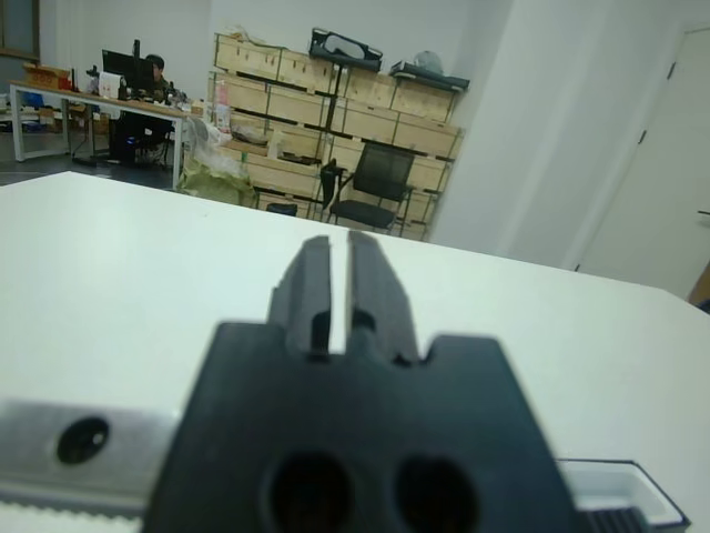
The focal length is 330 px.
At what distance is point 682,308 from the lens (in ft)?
2.13

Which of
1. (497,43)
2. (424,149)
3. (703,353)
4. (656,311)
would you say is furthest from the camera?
(424,149)

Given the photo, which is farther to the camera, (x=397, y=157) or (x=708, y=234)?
(x=397, y=157)

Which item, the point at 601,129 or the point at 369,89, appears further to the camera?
the point at 369,89

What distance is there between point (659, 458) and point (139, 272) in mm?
542

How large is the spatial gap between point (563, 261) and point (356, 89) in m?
2.21

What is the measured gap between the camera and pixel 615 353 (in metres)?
0.42

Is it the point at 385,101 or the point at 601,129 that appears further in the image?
the point at 385,101

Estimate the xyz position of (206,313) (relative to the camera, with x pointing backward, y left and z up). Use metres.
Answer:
(-0.332, 0.133, -0.046)

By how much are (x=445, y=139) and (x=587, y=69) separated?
0.99 meters

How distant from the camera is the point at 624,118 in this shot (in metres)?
2.15

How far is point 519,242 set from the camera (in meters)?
2.56

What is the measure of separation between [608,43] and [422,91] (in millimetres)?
1290

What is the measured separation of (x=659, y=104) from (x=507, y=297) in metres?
2.58

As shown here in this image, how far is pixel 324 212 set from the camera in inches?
107.16

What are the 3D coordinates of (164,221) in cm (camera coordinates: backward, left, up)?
(-52.4, 27.9, 7.6)

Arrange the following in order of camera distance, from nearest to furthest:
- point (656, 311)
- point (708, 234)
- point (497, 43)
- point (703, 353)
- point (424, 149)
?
1. point (703, 353)
2. point (656, 311)
3. point (708, 234)
4. point (497, 43)
5. point (424, 149)

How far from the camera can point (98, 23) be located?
3402 millimetres

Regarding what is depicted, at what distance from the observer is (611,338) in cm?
46.7

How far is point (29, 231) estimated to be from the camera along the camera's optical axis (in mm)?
407

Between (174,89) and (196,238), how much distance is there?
386.8 cm

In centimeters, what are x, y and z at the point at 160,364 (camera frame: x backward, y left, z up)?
(-26.0, 14.2, -7.7)

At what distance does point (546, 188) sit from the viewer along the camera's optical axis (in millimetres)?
2394
